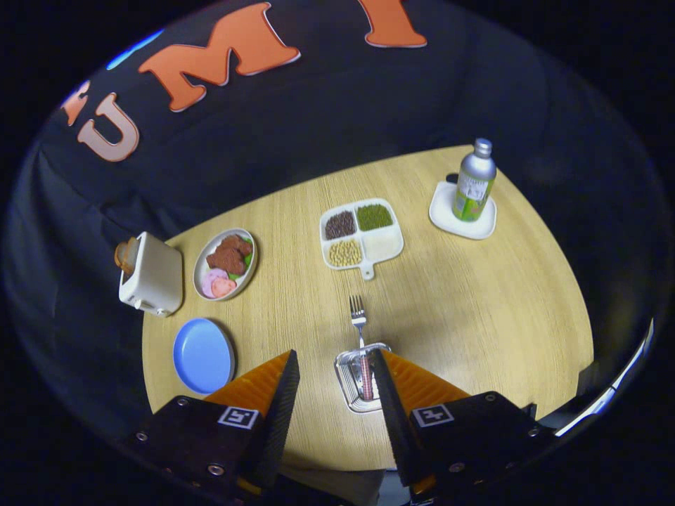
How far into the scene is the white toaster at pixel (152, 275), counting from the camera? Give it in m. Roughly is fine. approx. 0.43 meters
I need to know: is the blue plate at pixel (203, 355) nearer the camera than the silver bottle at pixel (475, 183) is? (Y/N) N
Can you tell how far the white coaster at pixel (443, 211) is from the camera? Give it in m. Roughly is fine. approx. 0.42 meters
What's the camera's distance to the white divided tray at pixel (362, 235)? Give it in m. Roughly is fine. approx. 0.44 meters
